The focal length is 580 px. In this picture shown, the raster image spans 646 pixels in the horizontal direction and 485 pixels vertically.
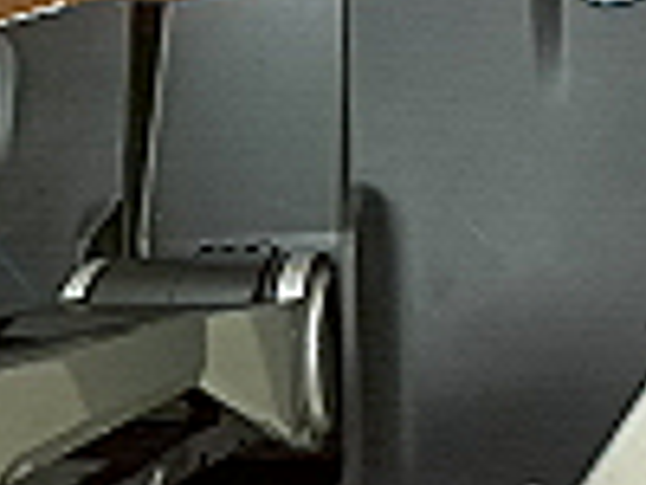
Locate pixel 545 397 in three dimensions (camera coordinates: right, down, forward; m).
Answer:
(0.139, 0.098, 0.379)

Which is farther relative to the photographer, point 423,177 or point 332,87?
point 332,87

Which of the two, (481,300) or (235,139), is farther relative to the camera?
(235,139)

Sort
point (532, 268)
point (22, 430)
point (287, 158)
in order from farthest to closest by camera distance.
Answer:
1. point (287, 158)
2. point (532, 268)
3. point (22, 430)

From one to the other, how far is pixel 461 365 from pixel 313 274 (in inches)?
4.78

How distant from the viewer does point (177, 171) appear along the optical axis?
49.0 cm

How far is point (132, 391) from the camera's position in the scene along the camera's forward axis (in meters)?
0.205

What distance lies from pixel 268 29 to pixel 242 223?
0.560 feet

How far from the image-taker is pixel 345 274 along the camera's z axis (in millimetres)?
365

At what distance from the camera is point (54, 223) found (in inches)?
19.00

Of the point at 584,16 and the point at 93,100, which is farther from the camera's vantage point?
the point at 93,100

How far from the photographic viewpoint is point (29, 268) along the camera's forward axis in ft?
1.592

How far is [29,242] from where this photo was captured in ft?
1.600

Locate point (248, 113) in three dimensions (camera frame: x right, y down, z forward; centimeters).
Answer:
(-6.2, -10.8, 48.5)

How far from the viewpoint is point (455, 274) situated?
1.304ft

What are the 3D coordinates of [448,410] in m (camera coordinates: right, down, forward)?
(0.080, 0.108, 0.383)

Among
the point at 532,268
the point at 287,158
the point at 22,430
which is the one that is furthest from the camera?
the point at 287,158

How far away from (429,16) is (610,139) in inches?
5.79

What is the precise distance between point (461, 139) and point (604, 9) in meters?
0.118

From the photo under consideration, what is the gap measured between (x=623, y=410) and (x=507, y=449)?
0.072 m

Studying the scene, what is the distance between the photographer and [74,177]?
0.483 metres

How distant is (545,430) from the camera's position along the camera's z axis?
1.233 feet

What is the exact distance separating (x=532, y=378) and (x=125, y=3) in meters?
0.431
